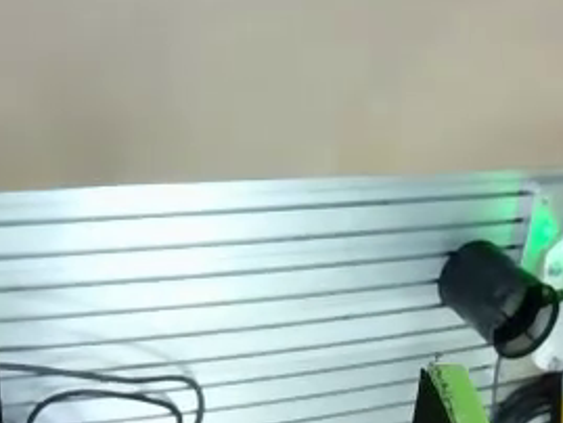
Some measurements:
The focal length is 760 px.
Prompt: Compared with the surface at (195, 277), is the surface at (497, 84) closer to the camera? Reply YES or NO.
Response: YES

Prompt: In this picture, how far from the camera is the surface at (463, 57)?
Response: 50.7cm

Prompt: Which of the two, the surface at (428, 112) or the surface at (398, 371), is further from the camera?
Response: The surface at (398, 371)

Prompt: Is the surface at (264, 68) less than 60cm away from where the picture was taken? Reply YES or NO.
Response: YES

